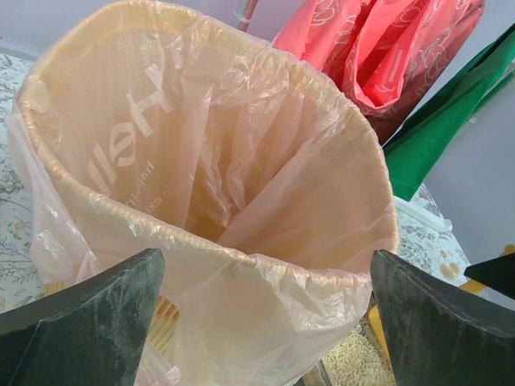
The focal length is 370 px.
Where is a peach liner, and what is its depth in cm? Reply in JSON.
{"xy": [198, 163], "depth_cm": 39.5}
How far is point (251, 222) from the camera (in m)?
0.412
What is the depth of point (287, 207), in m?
0.394
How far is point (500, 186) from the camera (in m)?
0.908
